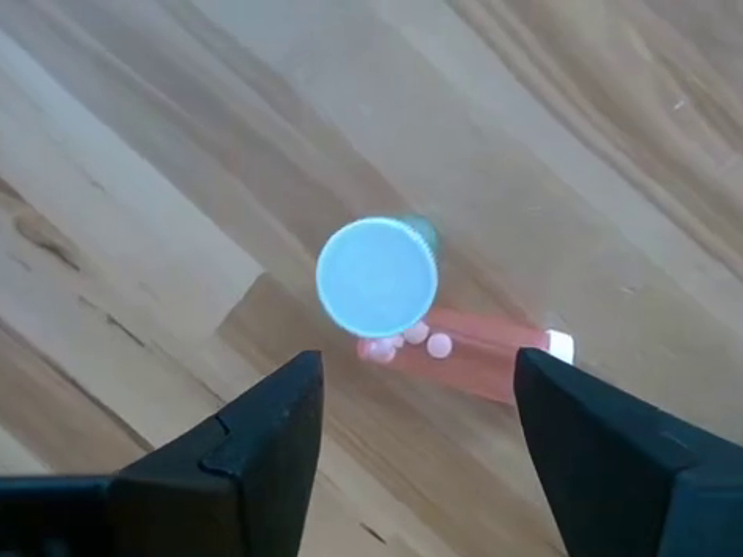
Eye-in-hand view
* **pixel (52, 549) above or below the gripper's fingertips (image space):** below
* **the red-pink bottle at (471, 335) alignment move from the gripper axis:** right 2.1 cm, down 2.2 cm
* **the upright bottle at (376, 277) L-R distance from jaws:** left 1.1 cm
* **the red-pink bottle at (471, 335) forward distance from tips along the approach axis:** 6.0 cm
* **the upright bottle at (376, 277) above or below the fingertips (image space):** above
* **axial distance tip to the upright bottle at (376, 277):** 0.8 cm
